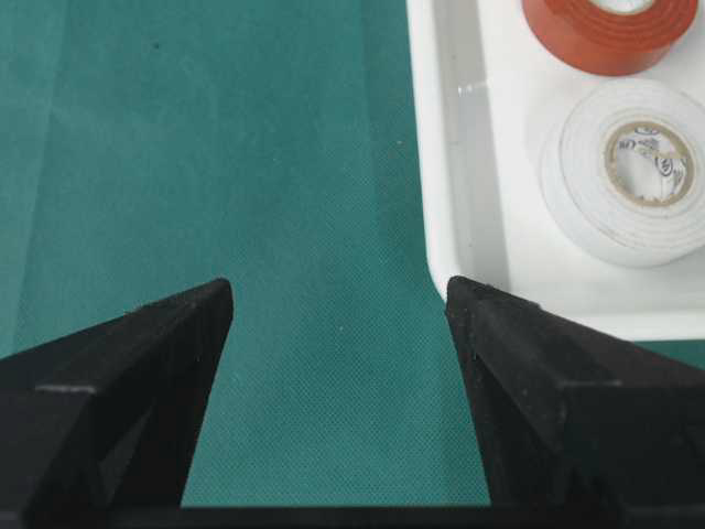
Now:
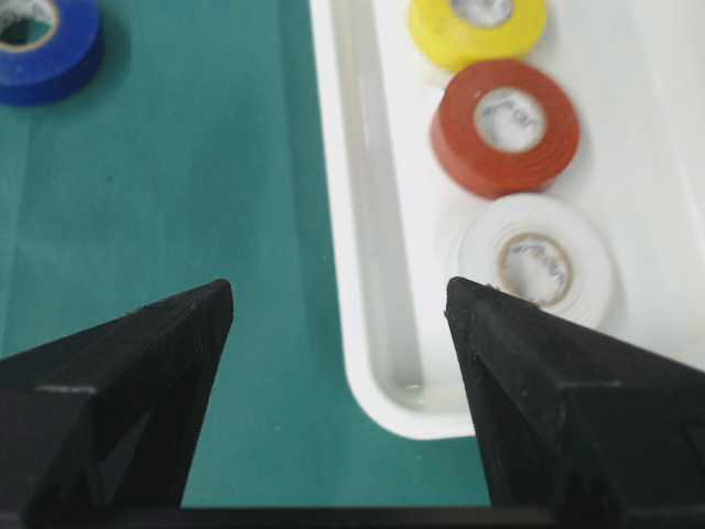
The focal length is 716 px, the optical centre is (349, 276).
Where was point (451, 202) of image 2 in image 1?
[547, 89]
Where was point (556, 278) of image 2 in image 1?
[671, 177]
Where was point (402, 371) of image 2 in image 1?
[487, 274]
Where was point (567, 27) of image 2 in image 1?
out of view
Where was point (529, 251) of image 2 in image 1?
[639, 147]
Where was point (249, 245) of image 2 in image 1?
[314, 125]
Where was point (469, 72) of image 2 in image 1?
out of view
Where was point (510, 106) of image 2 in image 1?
out of view
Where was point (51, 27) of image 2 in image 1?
out of view
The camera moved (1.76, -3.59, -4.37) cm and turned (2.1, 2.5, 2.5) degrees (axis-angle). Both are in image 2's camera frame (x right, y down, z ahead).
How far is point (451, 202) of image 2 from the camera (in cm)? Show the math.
Same point in image 1: (547, 89)
Lens distortion: small
Corrected for the turn = (547, 89) rotated by (-2.1, -2.5, -2.5) degrees = (505, 111)
Shift in y = 111 − 202 = -91 px
Pixels from centre = 111 − 276 = -165 px
Depth = (focal length × move down − pixels from centre × move ahead) / shift = (716 × (-3.59) − (-165) × (-4.37)) / (-91) = (-2570.44 − 721.05) / (-91) = -3291.49 / (-91) = 36.2 cm
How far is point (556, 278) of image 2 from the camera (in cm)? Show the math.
Same point in image 1: (671, 177)
Lens distortion: small
Corrected for the turn = (671, 177) rotated by (-2.1, -2.5, -2.5) degrees = (629, 192)
Shift in y = 192 − 278 = -86 px
Pixels from centre = 192 − 276 = -84 px
Depth = (focal length × move down − pixels from centre × move ahead) / shift = (716 × (-3.59) − (-84) × (-4.37)) / (-86) = (-2570.44 − 367.08) / (-86) = -2937.52 / (-86) = 34.2 cm
